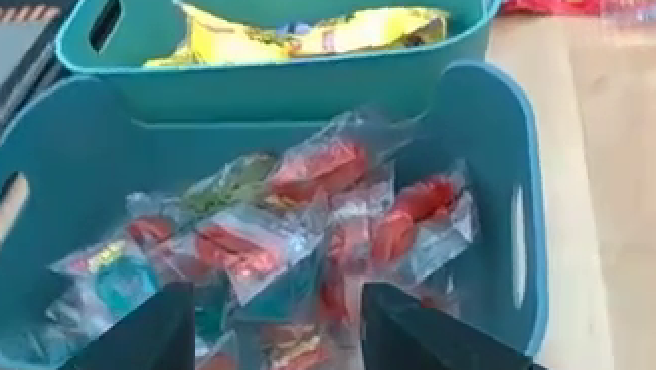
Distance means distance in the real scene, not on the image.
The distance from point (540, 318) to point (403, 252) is 0.077 m.
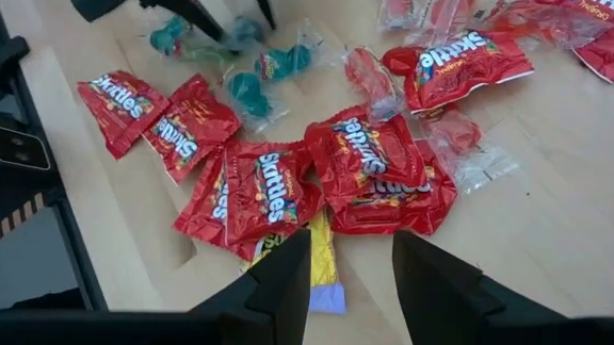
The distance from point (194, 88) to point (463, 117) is 0.220 m.
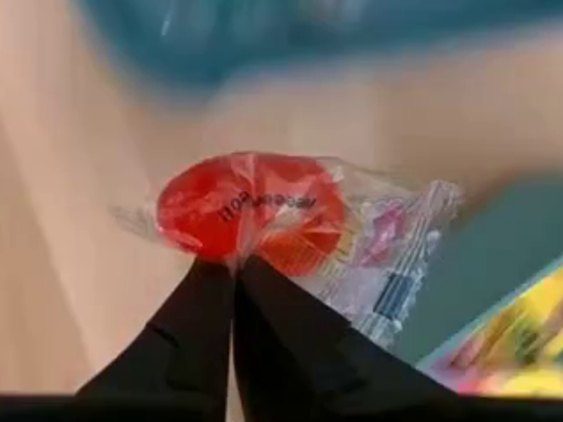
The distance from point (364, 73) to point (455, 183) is 0.061 m.
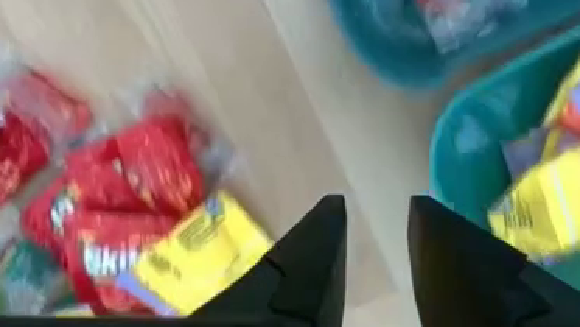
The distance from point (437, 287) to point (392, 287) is 0.232 m.
